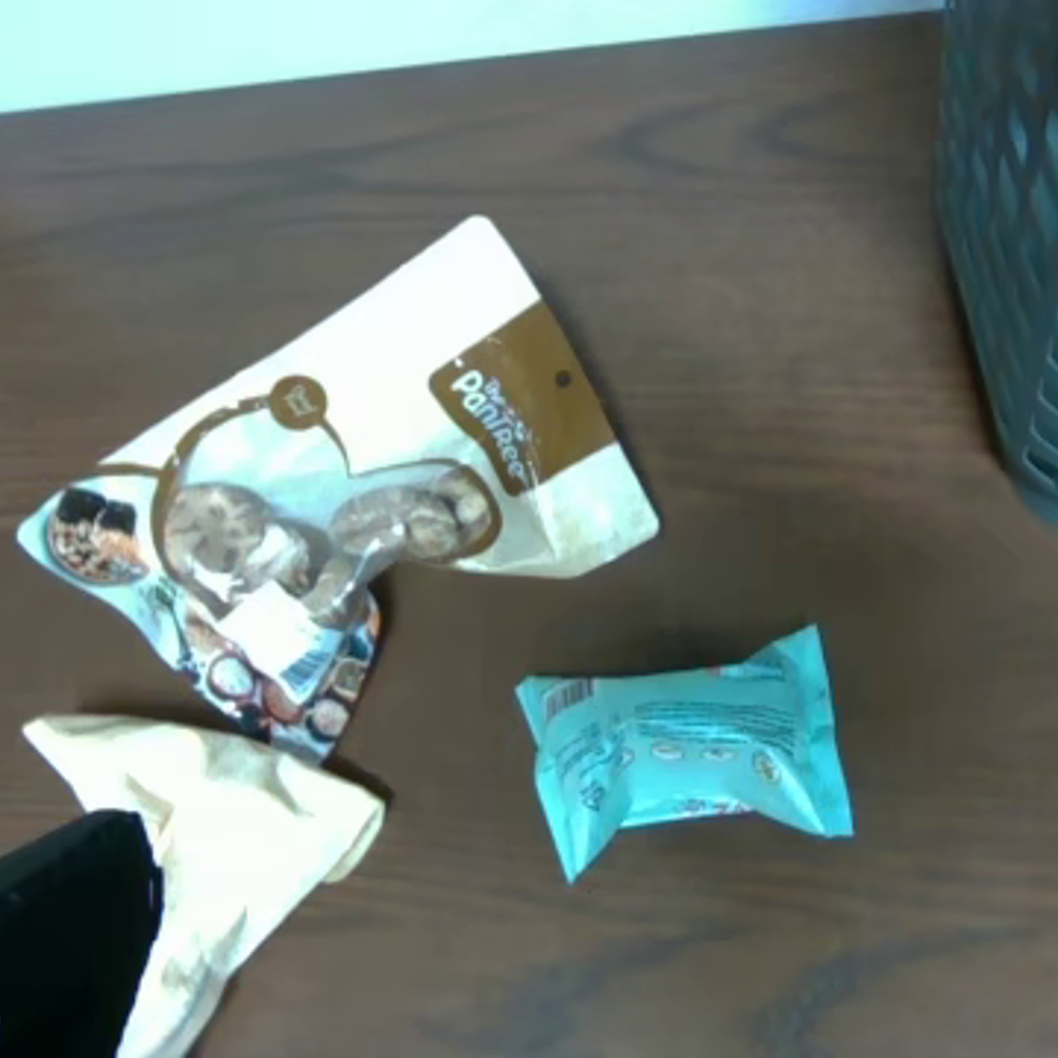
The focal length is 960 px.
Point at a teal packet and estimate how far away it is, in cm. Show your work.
Location: (695, 745)
Endpoints: (540, 783), (832, 731)
Apparent span = sqrt((832 - 540)**2 + (783 - 731)**2) = 297 px
Real span ~ 11.0 cm
Depth = focal length * real span / apparent span = 960 * 11.0 / 297 = 35.6 cm
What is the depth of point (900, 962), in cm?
33.9
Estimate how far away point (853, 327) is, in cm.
47.5
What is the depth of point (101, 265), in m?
0.585
